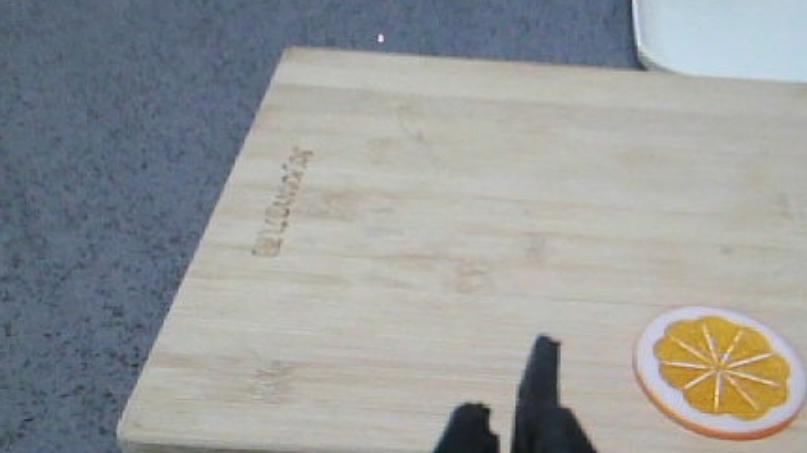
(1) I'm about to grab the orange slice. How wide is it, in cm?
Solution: 5.7 centimeters, roughly.
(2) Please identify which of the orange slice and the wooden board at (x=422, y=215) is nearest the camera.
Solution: The orange slice is nearer the lens.
